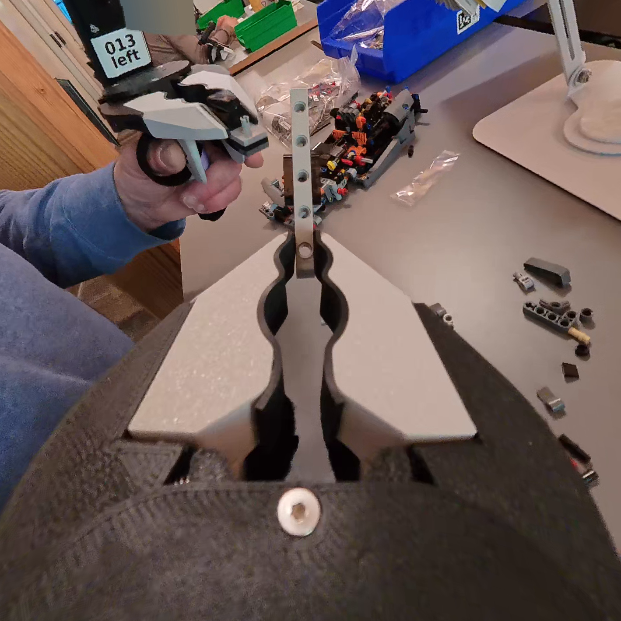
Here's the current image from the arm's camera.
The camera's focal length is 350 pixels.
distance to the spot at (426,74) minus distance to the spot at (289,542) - 0.442 m
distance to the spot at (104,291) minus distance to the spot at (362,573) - 2.409 m
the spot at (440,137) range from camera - 0.406 m
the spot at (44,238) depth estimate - 0.351 m
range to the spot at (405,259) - 0.333 m
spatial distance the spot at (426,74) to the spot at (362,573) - 0.615 m
